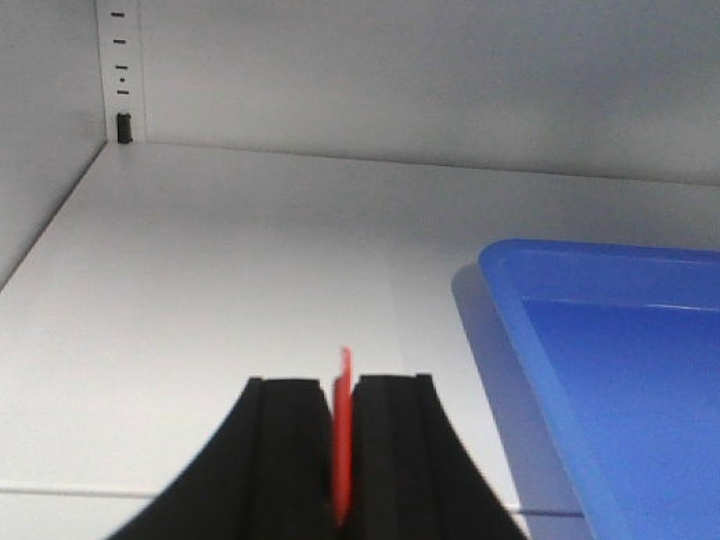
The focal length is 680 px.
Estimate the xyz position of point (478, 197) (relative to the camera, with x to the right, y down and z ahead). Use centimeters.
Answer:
(9.0, -5.5, 52.2)

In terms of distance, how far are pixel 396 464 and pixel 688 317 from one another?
35.6cm

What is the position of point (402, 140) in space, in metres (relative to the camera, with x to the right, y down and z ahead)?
(0.035, -0.107, 0.562)

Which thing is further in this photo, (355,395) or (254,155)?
(254,155)

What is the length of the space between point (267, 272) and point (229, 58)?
0.209 metres

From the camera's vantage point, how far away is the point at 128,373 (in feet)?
1.031

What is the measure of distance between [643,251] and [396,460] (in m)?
0.348

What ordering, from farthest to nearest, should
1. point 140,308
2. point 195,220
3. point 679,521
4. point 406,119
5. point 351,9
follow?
point 406,119
point 351,9
point 195,220
point 140,308
point 679,521

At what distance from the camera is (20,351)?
0.317m

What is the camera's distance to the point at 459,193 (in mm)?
523

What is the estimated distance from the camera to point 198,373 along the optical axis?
31.9cm

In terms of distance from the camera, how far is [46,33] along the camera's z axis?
402mm

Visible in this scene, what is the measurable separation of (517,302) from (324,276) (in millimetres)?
117

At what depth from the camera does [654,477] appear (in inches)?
11.42

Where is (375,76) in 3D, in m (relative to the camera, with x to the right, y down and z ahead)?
(0.013, -0.152, 0.534)

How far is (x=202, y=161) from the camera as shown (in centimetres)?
52.6

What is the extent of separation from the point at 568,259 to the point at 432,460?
0.318 metres

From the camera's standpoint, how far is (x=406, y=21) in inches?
20.27

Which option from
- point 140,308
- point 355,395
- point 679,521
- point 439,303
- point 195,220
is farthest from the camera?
point 195,220

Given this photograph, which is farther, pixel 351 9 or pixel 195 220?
pixel 351 9

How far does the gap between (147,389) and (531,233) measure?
0.284m

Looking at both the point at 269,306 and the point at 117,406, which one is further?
the point at 269,306

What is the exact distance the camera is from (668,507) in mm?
277
